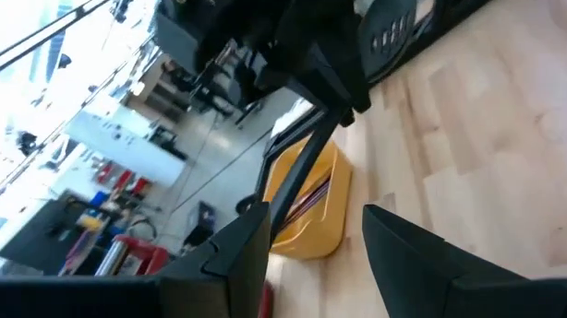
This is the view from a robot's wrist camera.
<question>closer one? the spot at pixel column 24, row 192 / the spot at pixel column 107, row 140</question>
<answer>spot at pixel column 24, row 192</answer>
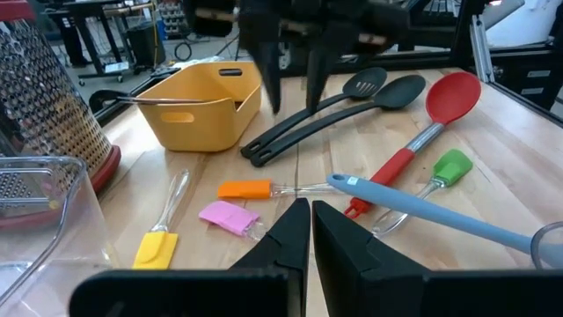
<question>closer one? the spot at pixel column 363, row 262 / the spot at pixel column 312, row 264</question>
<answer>spot at pixel column 363, row 262</answer>
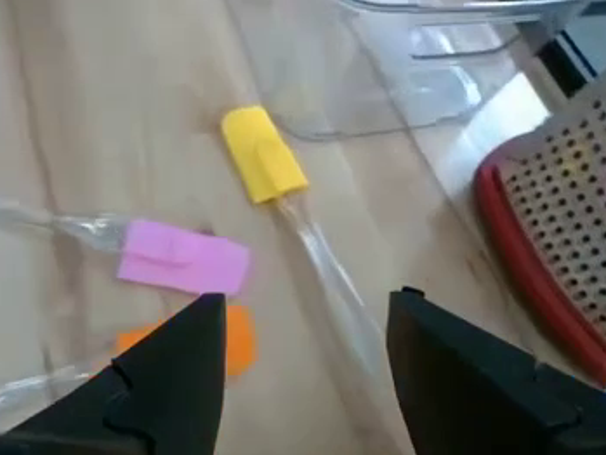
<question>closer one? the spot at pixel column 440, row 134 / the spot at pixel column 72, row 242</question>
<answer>spot at pixel column 72, row 242</answer>
